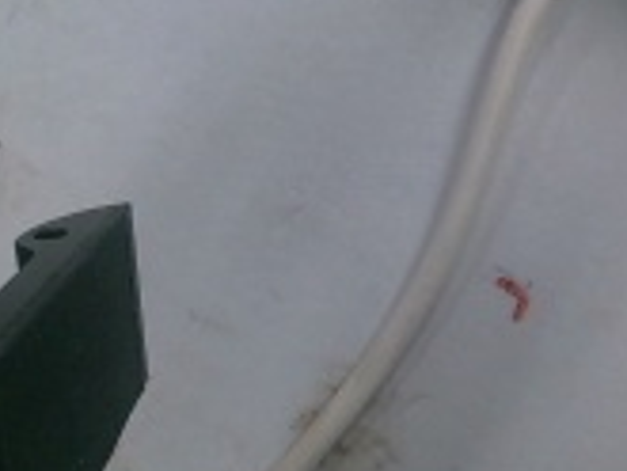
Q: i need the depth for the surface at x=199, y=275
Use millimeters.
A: 209
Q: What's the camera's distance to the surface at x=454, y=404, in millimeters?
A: 195
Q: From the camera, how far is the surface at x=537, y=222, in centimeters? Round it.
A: 19
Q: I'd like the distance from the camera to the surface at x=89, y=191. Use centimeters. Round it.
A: 22
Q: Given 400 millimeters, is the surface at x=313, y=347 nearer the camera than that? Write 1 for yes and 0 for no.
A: 1
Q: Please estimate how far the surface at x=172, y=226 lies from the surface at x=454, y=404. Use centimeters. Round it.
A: 8
